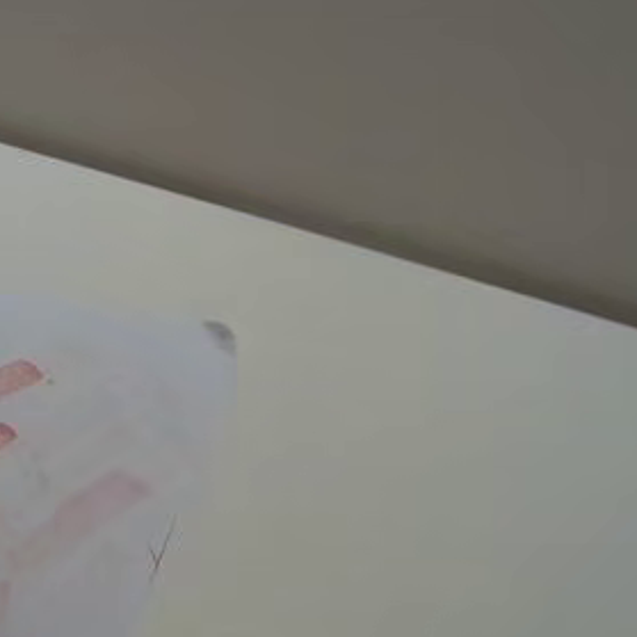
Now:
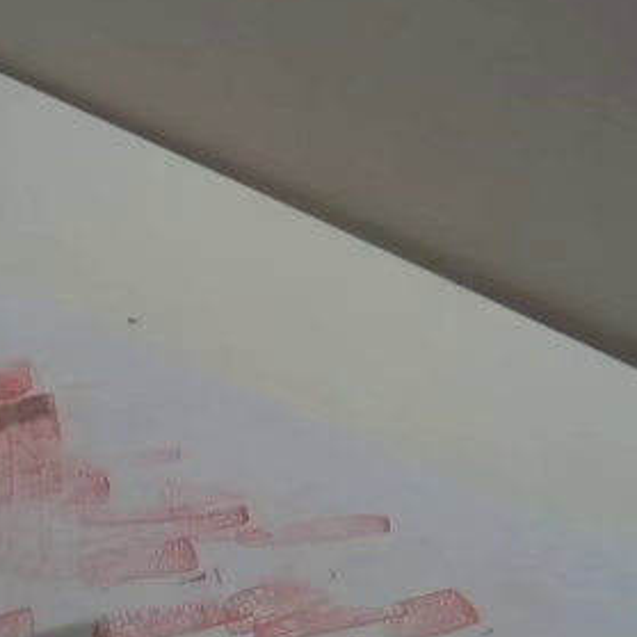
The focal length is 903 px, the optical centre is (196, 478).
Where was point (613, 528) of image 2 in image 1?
[144, 297]
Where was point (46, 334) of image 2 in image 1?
out of view
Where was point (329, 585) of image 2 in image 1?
out of view
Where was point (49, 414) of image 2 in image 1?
out of view
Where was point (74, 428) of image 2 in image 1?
out of view
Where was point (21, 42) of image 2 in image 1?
out of view
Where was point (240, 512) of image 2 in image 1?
out of view
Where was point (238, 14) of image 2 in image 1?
out of view
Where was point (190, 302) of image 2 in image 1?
out of view
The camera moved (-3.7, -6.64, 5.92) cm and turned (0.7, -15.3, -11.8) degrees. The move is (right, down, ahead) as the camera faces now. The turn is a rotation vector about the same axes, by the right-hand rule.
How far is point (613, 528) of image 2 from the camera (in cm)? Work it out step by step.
Same point in image 1: (144, 297)
Lens distortion: small
Corrected for the turn = (144, 297) rotated by (-0.7, 15.3, 11.8) degrees = (425, 322)
Parallax in y = 322 - 528 = -206 px
Pixels from centre = 322 - 478 = -156 px
Depth = (focal length × move down - pixels from centre × move ahead) / parallax = (903 × (-6.64) - (-156) × 5.92) / (-206) = (-5995.92 - (-923.52)) / (-206) = -5072.4 / (-206) = 24.6 cm
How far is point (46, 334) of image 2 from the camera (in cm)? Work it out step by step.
Same point in image 1: out of view, so can't triangulate
Estimated depth ≈ 30.6 cm
